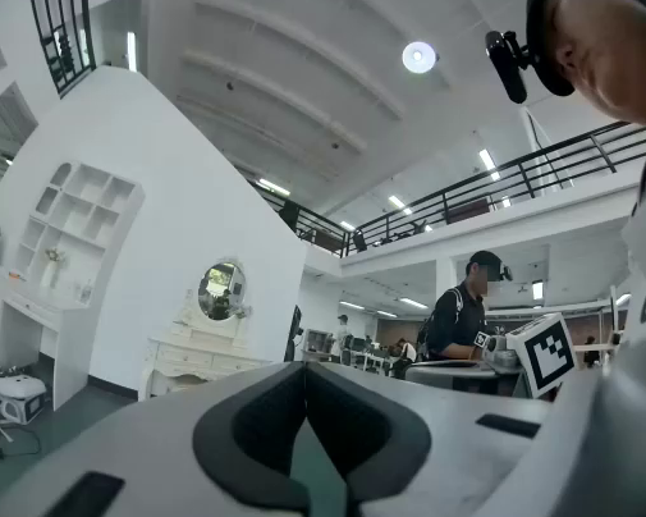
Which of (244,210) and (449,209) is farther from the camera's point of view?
(449,209)

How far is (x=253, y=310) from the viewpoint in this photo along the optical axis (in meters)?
1.893

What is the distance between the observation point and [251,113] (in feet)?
14.731

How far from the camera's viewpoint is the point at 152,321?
1337mm

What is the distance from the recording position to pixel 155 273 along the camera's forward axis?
4.697 ft

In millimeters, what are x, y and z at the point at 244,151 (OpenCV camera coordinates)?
(-2414, -3448, 5474)

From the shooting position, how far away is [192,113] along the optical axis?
4.010 metres

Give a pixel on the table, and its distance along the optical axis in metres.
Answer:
(196,356), 1.168 metres

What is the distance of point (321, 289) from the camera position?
216.05 inches

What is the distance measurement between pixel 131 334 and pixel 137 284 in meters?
0.472

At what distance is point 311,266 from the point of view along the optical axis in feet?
14.381

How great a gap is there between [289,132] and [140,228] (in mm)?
4896

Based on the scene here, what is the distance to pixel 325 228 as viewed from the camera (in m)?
4.803

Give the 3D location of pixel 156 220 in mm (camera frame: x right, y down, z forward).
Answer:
(-1620, -399, 1507)

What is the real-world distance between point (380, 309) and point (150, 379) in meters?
6.426

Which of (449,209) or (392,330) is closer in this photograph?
(449,209)

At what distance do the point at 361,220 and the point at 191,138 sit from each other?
217.24 inches

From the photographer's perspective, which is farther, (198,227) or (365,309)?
(365,309)
